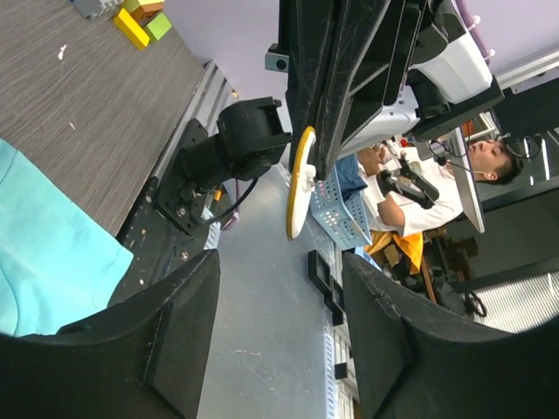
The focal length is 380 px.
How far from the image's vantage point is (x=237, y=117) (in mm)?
448

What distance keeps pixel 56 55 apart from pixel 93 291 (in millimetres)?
251

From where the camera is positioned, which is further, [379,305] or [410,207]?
[410,207]

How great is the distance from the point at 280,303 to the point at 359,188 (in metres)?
0.587

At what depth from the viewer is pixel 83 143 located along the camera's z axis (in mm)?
386

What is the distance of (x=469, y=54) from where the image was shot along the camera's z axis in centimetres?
37.4

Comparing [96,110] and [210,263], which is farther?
[96,110]

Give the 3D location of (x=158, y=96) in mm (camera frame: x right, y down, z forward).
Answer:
(-171, -160, 535)

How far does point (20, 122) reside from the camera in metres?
0.332

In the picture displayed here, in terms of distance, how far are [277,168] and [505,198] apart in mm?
4659

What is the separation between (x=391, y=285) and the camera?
10.3cm

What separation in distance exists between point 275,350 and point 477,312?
416.3cm

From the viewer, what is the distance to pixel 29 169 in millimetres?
314

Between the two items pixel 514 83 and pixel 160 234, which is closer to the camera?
pixel 160 234

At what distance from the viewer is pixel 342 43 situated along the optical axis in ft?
0.497

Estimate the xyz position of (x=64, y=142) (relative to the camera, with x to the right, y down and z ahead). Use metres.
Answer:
(-0.208, -0.064, 0.365)

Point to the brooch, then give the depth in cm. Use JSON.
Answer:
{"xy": [300, 183], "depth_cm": 14.0}

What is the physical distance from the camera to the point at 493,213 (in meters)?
4.695
